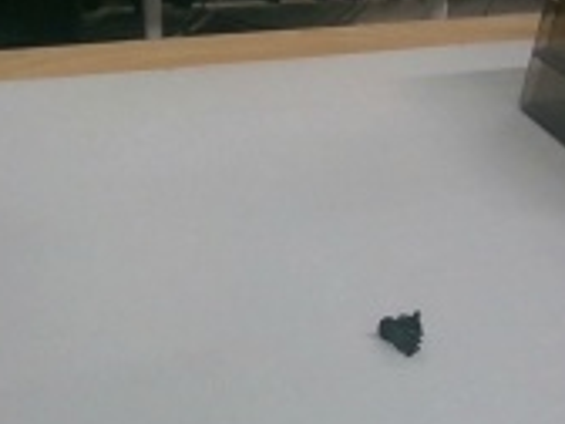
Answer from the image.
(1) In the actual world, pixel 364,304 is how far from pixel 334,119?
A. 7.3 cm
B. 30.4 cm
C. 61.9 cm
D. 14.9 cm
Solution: D. 14.9 cm
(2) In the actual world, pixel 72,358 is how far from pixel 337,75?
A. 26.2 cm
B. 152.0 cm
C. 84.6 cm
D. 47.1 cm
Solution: A. 26.2 cm
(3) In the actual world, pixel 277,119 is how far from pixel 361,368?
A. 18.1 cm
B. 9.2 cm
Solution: A. 18.1 cm
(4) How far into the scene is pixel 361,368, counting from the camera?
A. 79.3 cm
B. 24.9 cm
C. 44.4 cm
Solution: B. 24.9 cm
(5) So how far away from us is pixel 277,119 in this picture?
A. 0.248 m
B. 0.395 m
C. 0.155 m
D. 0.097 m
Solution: B. 0.395 m
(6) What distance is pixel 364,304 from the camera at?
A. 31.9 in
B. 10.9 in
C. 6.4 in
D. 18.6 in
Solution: B. 10.9 in
